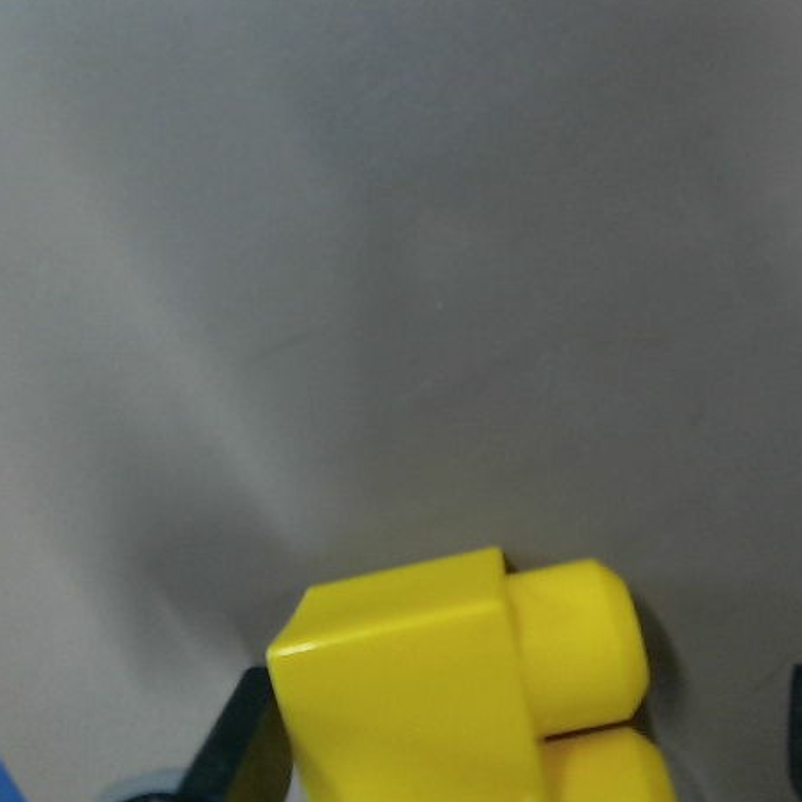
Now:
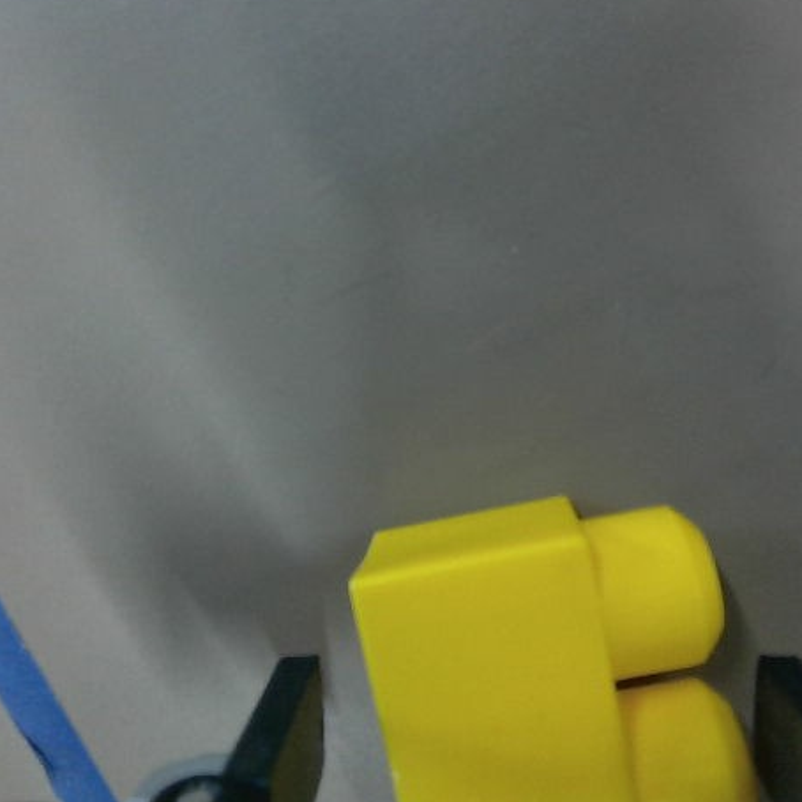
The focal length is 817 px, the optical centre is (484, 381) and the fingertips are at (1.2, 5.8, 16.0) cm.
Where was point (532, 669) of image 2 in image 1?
[452, 729]
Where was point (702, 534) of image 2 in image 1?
[625, 588]
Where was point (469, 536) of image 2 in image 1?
[394, 593]
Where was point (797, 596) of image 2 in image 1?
[732, 641]
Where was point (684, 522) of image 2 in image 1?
[608, 576]
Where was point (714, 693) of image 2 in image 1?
[647, 744]
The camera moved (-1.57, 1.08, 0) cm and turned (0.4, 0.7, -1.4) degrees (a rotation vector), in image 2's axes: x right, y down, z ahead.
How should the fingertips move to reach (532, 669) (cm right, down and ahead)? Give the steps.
In image 1: (452, 729)
Lens distortion: small
With the camera's turn undone = (452, 729) rotated by (-0.4, -0.7, 1.4) degrees = (433, 735)
Parallax in x = 433 - 532 = -99 px
Pixels from centre = 433 - 484 = -51 px
Depth = (focal length * move right - pixels from centre * move ahead) / parallax = (817 * (-1.57) - (-51) * 0) / (-99) = (-1282.69 - 0) / (-99) = -1282.69 / (-99) = 13.0 cm
Right of the camera = (x - centre x) * depth / focal length = (532 - 484) * 13.0 / 817 = 0.8 cm
Down from the camera = (y - centre y) * depth / focal length = (669 - 381) * 13.0 / 817 = 4.6 cm
Offset = (right, down, depth) - fingertips = (0.8, 4.6, 13.0) - (1.2, 5.8, 16.0) = (-0.4, -1.2, -3.0) cm
Between the fingers? maybe
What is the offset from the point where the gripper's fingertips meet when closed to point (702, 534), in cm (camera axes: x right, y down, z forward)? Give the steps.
In image 1: (625, 588)
Lens distortion: small
With the camera's turn undone = (625, 588) rotated by (-0.4, -0.7, 1.4) degrees = (610, 597)
Parallax in x = 610 - 702 = -92 px
Pixels from centre = 610 - 484 = 126 px
Depth = (focal length * move right - pixels from centre * move ahead) / parallax = (817 * (-1.57) - 126 * 0) / (-92) = (-1282.69 - 0) / (-92) = -1282.69 / (-92) = 13.9 cm
Right of the camera = (x - centre x) * depth / focal length = (702 - 484) * 13.9 / 817 = 3.7 cm
Down from the camera = (y - centre y) * depth / focal length = (534 - 381) * 13.9 / 817 = 2.6 cm
Offset = (right, down, depth) - fingertips = (3.7, 2.6, 13.9) - (1.2, 5.8, 16.0) = (2.5, -3.2, -2.1) cm
Between the fingers? no
